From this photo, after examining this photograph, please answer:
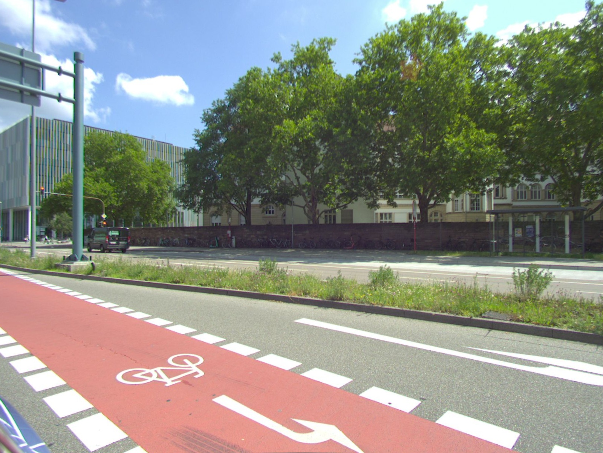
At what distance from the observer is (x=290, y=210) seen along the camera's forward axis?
45.0 m

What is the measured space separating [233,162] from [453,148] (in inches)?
757

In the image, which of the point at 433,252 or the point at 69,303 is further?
the point at 433,252

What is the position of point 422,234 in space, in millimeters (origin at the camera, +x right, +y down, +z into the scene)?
(9772, 607, 30197)

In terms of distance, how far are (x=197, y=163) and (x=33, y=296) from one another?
90.0ft

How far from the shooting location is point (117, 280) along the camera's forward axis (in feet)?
34.2

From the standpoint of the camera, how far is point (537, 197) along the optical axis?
201ft

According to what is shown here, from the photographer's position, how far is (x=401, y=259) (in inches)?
839

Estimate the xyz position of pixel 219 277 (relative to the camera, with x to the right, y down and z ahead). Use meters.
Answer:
(-2.16, 1.31, 9.97)

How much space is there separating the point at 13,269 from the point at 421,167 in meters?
23.4

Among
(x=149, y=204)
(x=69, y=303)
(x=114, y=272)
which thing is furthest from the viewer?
(x=149, y=204)

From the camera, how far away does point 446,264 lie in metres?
19.4

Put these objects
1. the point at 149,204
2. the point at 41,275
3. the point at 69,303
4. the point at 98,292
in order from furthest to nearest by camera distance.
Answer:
the point at 149,204, the point at 41,275, the point at 98,292, the point at 69,303

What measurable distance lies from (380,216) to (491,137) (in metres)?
41.2

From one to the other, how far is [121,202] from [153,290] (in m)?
54.3

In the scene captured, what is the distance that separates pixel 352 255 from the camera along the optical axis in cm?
2556

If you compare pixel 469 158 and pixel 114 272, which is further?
pixel 469 158

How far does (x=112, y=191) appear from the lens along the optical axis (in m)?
48.3

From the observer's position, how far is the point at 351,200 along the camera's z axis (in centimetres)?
3869

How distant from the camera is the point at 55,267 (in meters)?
13.5

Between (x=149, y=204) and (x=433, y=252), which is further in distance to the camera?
(x=149, y=204)

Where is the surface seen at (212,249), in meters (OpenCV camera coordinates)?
(-9.11, 2.33, 38.82)

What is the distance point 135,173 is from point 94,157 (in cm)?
742
